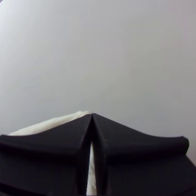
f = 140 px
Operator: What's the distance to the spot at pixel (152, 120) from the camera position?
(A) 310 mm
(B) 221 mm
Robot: A
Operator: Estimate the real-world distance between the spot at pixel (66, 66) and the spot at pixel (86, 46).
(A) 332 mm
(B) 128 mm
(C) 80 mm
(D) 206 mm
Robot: C
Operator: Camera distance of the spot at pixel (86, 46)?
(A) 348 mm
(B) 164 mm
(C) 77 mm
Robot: A
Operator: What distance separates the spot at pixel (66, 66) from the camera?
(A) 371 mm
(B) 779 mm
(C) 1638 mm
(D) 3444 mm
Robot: A
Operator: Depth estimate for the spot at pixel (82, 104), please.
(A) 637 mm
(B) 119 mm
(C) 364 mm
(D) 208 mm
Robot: C
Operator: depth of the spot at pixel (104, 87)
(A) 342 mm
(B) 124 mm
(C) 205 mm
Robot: A
